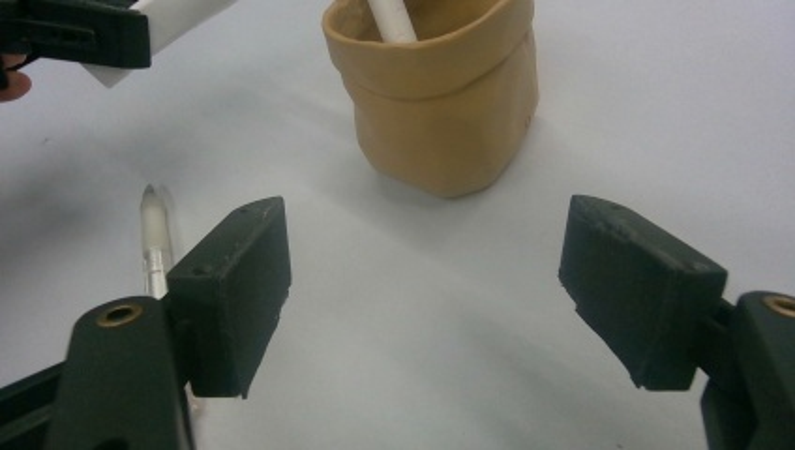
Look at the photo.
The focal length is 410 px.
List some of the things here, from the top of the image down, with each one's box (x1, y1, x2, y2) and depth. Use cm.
tan cup: [322, 0, 538, 197]; 14.0 cm
silver pen: [141, 186, 172, 298]; 19.9 cm

